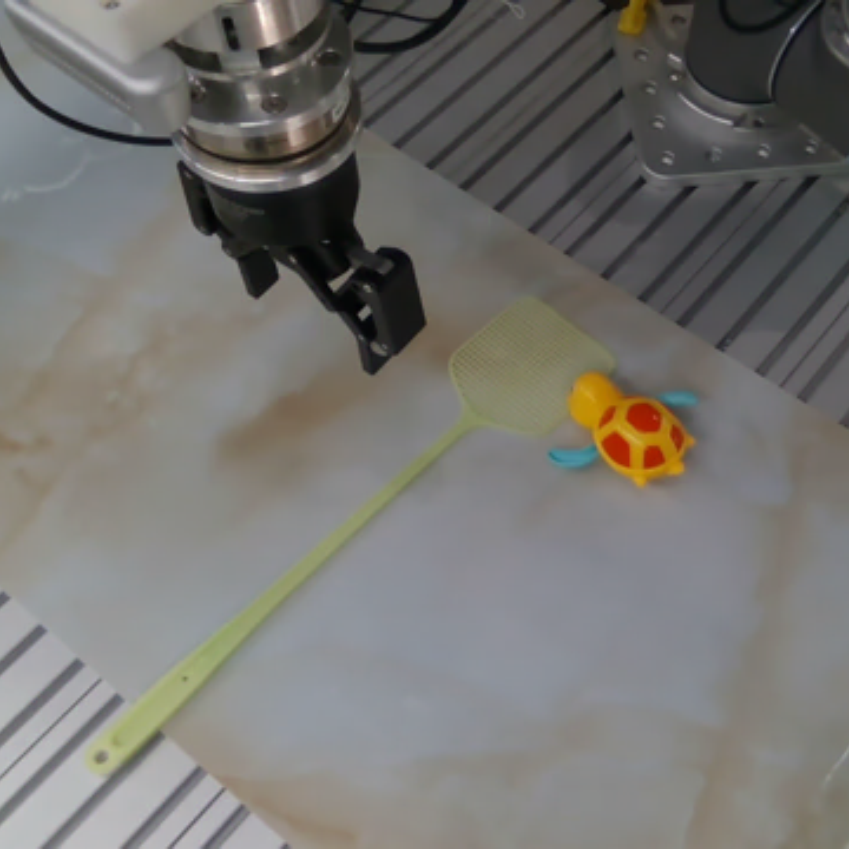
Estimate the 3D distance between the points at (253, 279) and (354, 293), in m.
0.097
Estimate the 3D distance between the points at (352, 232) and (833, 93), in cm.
49.5
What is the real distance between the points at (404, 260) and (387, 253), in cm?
0.9
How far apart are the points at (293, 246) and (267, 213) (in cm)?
4.8
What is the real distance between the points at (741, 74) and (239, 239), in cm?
54.7
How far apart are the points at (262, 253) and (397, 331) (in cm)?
11.6
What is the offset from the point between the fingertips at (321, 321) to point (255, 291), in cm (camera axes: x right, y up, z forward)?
-4.0, 1.9, 0.5
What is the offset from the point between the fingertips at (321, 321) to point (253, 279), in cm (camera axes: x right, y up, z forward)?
-4.0, 2.5, -0.3
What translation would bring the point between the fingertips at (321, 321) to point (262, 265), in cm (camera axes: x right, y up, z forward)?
-3.4, 3.3, -0.3
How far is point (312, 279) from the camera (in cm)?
56.7
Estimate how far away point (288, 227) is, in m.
0.522
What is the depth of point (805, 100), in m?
0.908
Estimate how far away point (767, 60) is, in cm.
91.8
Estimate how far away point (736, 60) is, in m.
0.947
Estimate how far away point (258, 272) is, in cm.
64.5
